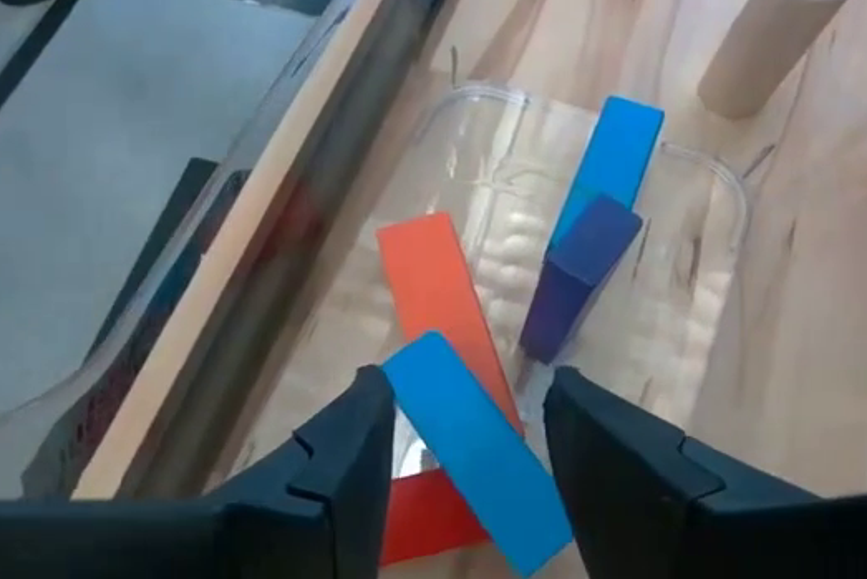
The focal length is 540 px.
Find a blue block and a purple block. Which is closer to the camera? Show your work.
Blue block: pixel (491, 465), depth ~ 16.1 cm
Purple block: pixel (584, 256), depth ~ 13.6 cm
Comparison: 13.6 < 16.1
Closer: purple block
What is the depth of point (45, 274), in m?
1.189
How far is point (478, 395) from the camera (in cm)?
16.9
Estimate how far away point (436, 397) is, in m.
0.170
